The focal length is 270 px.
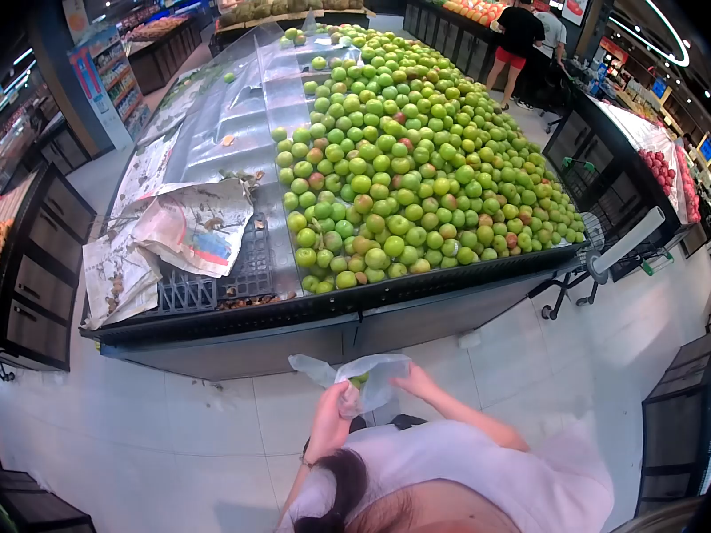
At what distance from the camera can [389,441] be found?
0.269m

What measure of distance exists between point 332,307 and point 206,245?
0.322 meters

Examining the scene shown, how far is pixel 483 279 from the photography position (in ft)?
2.195

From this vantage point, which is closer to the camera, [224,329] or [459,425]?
[459,425]

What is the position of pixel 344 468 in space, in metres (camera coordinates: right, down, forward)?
(-0.009, 0.195, 0.211)

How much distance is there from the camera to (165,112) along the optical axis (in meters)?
0.847

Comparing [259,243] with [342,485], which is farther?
[259,243]

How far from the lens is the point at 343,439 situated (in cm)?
34.4

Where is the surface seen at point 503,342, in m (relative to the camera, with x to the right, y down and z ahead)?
(0.833, 0.419, 1.334)

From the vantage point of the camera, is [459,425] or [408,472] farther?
[459,425]

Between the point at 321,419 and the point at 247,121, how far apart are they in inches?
26.93

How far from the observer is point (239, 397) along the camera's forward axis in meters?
1.218

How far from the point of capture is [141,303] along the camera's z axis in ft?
1.642

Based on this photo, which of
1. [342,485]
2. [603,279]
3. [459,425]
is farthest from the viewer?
[603,279]

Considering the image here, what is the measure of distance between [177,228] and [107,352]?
1.612ft

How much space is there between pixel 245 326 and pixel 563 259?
929 mm

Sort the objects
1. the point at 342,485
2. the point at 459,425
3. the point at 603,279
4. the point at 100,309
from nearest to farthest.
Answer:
the point at 342,485 < the point at 459,425 < the point at 100,309 < the point at 603,279

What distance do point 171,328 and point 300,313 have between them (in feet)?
1.023

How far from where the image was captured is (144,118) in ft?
6.531

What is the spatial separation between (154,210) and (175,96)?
887mm

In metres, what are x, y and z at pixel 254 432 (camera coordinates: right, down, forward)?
(-0.508, 0.841, 1.129)

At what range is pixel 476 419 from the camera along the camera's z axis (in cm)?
38.5

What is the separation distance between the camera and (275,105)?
60.0 centimetres
